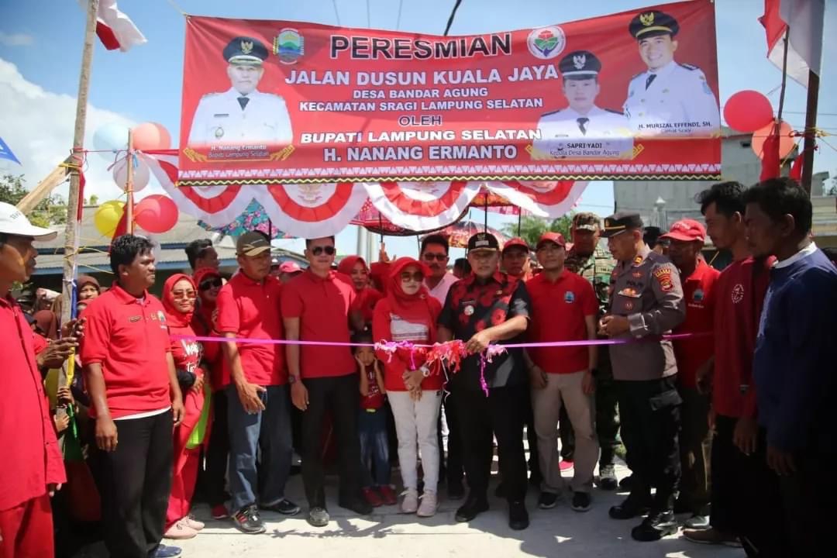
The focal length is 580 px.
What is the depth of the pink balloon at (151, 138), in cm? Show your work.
Edge pixels: (131, 136), (170, 136)
Real span ≈ 40.2 cm
Span in pixels = 170 - 131 = 39 px
Depth = focal length * real span / span in pixels = 580 * 40.2 / 39 = 597.8 cm
